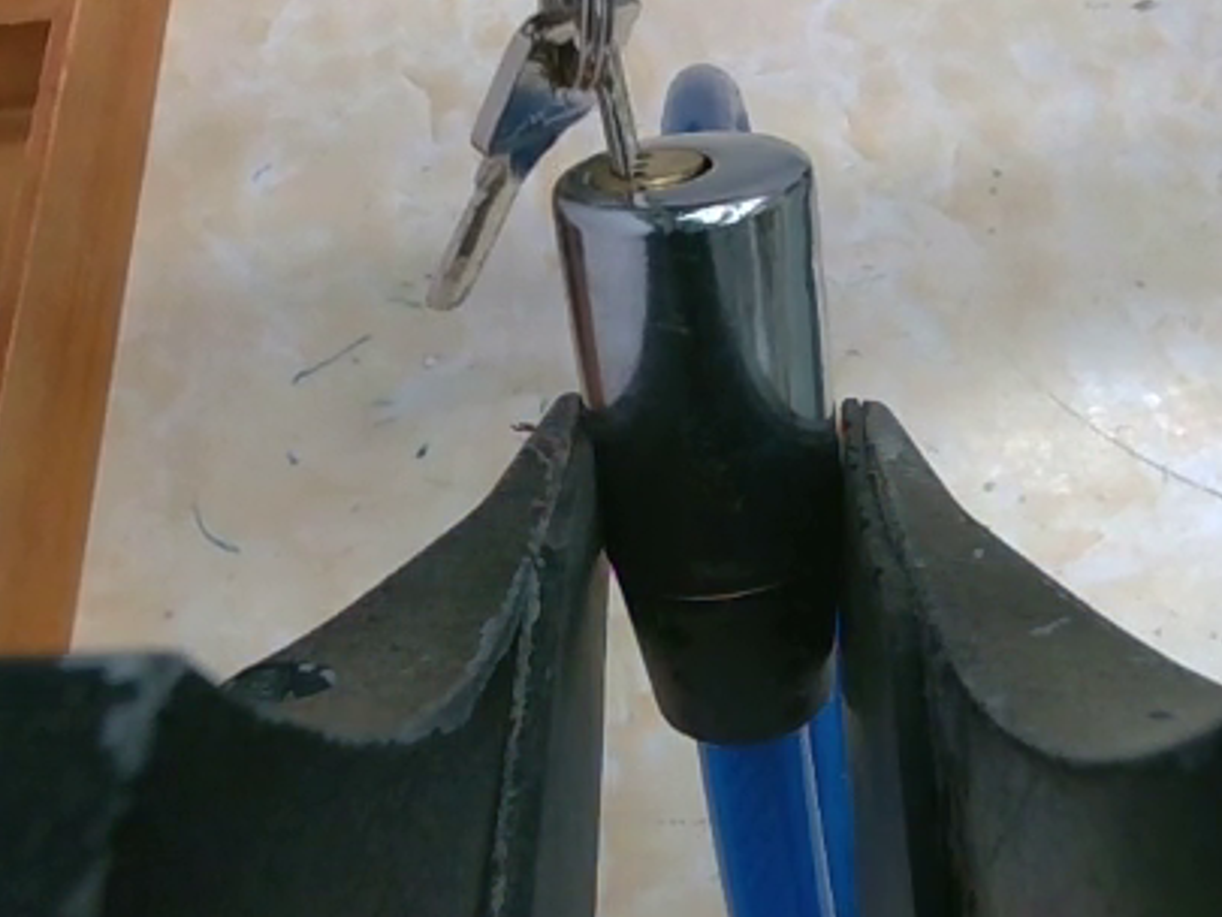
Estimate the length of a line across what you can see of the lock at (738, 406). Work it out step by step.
Real size ≈ 2.2 cm
Edge pixels: (594, 426), (824, 395)
Size in pixels = √((824 - 594)² + (426 - 395)²) = 232 px
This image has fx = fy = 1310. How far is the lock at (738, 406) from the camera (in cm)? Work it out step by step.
Distance from the camera = focal length × real size / size in pixels = 1310 × 2.2 / 232 = 12.4 cm
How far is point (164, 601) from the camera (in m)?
0.337
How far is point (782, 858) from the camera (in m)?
0.140
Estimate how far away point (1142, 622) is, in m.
0.322
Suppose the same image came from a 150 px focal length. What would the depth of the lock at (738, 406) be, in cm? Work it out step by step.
Distance from the camera = focal length × real size / size in pixels = 150 × 2.2 / 232 = 1.4 cm
